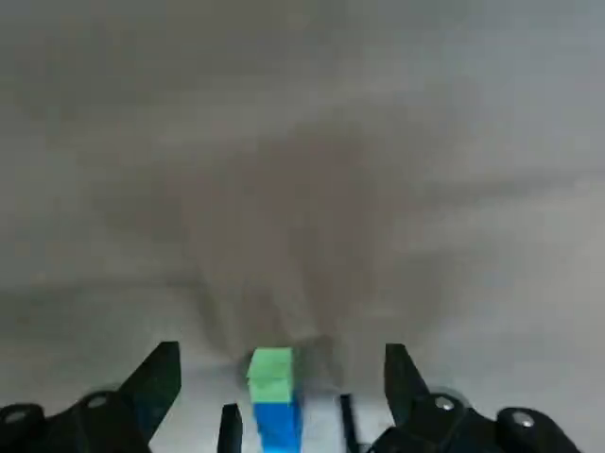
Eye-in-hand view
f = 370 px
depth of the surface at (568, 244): 17 cm
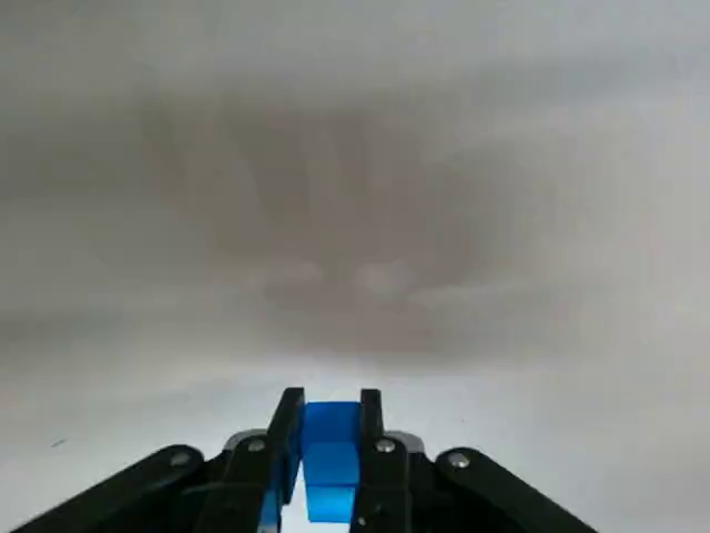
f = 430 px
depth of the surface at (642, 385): 21 cm
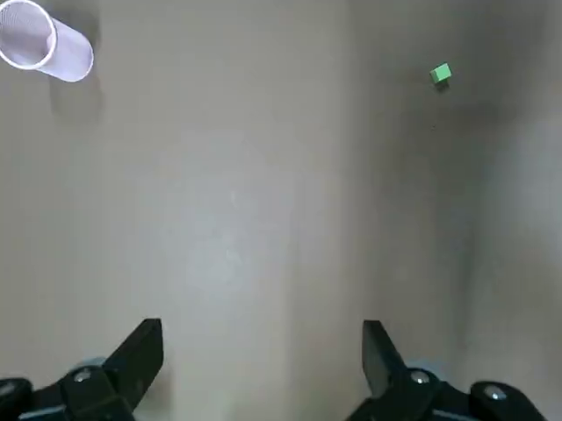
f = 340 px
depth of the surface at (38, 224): 61 cm
